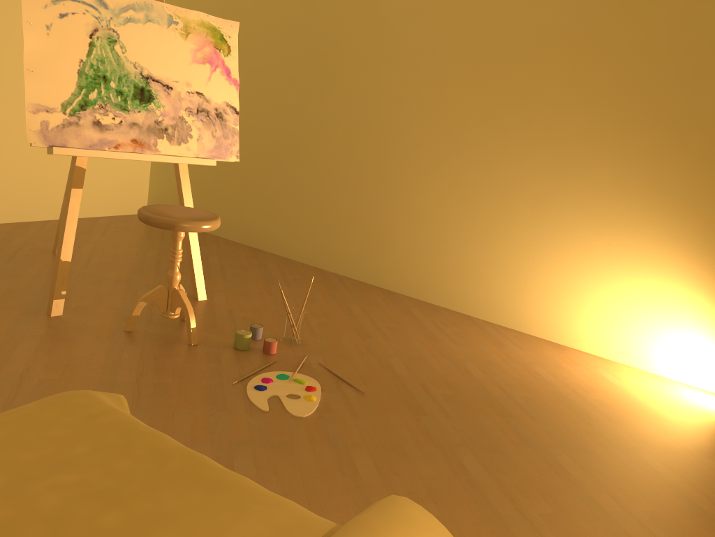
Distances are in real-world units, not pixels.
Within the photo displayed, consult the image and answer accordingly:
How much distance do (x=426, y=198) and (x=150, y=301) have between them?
6.16 feet

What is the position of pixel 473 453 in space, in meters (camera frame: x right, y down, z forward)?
(0.41, 0.66, 2.20)

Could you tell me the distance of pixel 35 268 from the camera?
3.34 metres

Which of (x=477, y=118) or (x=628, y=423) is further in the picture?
(x=477, y=118)

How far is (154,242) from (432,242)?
1.92 m

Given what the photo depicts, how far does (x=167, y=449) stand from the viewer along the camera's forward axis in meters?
1.16

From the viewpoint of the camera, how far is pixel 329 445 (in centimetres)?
209

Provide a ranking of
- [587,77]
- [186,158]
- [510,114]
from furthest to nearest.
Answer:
[510,114], [587,77], [186,158]

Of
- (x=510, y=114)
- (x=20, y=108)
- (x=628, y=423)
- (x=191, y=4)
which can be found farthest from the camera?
(x=191, y=4)

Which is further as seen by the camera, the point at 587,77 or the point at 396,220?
the point at 396,220

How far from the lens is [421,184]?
391cm

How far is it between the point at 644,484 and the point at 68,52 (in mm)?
2847

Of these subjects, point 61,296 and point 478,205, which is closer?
point 61,296

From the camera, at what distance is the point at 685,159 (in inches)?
125

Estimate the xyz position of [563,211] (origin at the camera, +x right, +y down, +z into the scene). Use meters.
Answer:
(1.17, -0.32, 3.50)

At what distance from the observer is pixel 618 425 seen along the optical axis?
264 cm

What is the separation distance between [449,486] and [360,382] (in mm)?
742

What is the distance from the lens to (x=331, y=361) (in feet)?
9.15

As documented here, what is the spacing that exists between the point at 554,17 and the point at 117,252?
115 inches

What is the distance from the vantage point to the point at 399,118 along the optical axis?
12.9 ft

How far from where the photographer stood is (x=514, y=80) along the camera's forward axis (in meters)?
3.54

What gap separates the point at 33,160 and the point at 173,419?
290 cm

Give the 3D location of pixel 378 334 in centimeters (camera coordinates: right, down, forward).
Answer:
(11, 35, 324)
